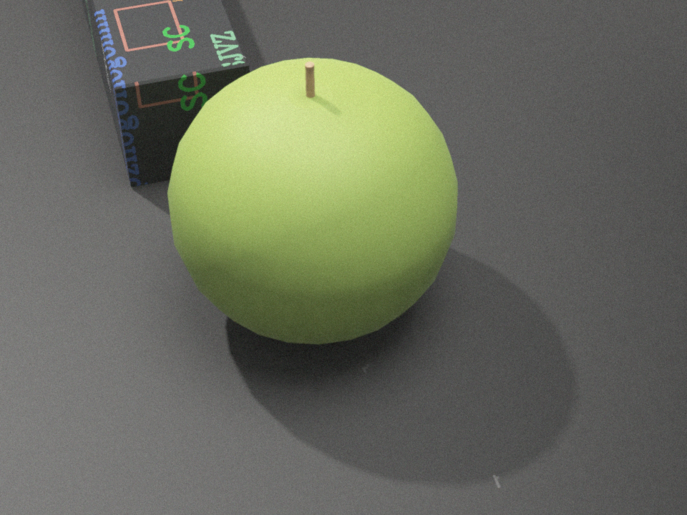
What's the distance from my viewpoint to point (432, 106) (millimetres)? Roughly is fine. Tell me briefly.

About 462 millimetres from the camera.

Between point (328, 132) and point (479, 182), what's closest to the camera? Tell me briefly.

I'd say point (328, 132).

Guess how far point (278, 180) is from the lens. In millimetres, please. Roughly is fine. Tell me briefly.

329 millimetres.

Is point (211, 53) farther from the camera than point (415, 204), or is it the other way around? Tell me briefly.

Looks like point (211, 53).

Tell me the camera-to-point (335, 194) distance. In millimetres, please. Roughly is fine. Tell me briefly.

329 millimetres from the camera.

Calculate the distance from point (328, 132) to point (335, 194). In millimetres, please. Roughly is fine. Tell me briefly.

I get 17 millimetres.

